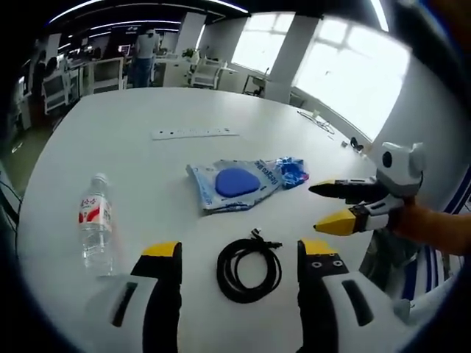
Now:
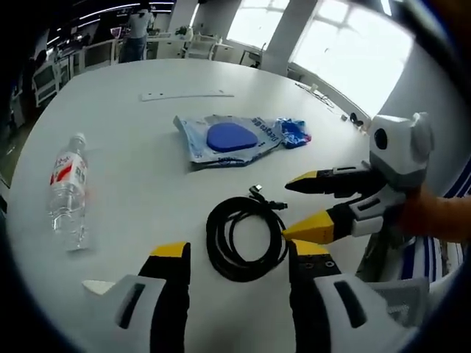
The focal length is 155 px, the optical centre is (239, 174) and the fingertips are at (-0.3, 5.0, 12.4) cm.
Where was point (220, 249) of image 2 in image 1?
[227, 279]
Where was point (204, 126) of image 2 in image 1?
[213, 172]
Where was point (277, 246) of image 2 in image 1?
[272, 277]
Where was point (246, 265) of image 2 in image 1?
[248, 291]
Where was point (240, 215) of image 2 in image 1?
[243, 252]
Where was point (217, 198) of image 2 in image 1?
[225, 240]
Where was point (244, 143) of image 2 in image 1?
[248, 188]
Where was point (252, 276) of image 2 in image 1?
[252, 300]
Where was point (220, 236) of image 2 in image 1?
[227, 269]
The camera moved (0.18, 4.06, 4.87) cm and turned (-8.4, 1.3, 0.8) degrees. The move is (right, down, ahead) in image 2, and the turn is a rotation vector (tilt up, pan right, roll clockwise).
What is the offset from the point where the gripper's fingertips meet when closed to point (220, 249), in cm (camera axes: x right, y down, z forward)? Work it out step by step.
Match in image 1: (227, 279)
Lens distortion: too large to triangulate
Estimated depth ≈ 15.9 cm
Right of the camera ≈ -2.2 cm
Down from the camera ≈ 8.4 cm
From the fingertips = (right, down, depth) − fingertips = (-2.2, 8.4, 15.9) − (-0.3, 5.0, 12.4) = (-1.9, 3.4, 3.5) cm
Is that point where the fingertips would close? no
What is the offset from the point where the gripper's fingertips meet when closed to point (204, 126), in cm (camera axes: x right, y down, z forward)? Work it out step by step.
Match in image 1: (213, 172)
Lens distortion: too large to triangulate
Estimated depth ≈ 28.9 cm
Right of the camera ≈ -6.9 cm
Down from the camera ≈ -9.6 cm
From the fingertips = (right, down, depth) − fingertips = (-6.9, -9.6, 28.9) − (-0.3, 5.0, 12.4) = (-6.6, -14.6, 16.5) cm
Is that point where the fingertips would close? no
